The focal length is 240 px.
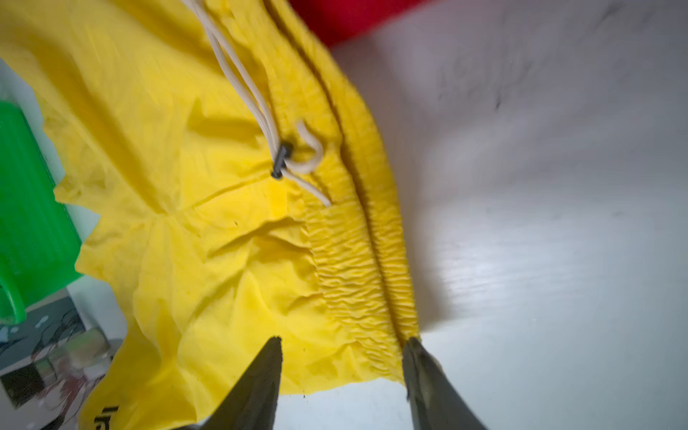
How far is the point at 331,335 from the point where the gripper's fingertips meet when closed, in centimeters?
8.7

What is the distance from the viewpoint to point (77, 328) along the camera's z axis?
0.59m

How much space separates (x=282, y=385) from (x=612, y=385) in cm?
22.4

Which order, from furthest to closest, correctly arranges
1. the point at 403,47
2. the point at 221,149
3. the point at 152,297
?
the point at 152,297 > the point at 221,149 > the point at 403,47

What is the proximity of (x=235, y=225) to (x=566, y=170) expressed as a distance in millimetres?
231

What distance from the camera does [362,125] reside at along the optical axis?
134mm

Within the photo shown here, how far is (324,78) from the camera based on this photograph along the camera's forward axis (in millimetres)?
132

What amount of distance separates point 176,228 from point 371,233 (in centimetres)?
23.4

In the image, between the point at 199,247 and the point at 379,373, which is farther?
the point at 199,247

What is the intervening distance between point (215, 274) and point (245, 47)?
0.20m

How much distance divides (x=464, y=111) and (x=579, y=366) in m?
0.15

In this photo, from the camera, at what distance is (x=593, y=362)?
0.439 feet

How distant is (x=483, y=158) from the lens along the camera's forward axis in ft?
0.44

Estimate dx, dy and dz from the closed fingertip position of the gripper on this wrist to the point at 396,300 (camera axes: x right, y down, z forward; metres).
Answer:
(0.034, 0.001, 0.054)

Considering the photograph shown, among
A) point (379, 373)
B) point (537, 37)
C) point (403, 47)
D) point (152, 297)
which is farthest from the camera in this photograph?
point (152, 297)

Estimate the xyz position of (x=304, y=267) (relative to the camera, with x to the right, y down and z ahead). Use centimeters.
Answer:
(-2.9, 3.9, 18.0)

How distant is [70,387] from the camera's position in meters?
0.56

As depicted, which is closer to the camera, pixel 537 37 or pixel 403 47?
pixel 537 37

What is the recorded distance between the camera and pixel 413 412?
83 mm

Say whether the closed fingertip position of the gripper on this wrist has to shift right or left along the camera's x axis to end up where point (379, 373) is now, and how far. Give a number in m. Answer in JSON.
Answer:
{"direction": "right", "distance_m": 0.026}

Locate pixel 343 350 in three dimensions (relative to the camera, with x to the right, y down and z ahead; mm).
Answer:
(1, 95, 175)

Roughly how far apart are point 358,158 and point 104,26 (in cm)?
28.3

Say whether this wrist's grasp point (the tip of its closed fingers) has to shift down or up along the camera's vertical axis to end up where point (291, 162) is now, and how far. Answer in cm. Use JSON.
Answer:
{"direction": "up", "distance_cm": 7.8}

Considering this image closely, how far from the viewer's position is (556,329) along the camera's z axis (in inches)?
5.44

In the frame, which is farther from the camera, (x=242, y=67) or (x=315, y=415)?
(x=315, y=415)

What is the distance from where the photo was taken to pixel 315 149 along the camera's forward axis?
0.14 meters

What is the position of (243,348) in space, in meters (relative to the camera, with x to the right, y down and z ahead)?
(-0.097, 0.125, 0.234)
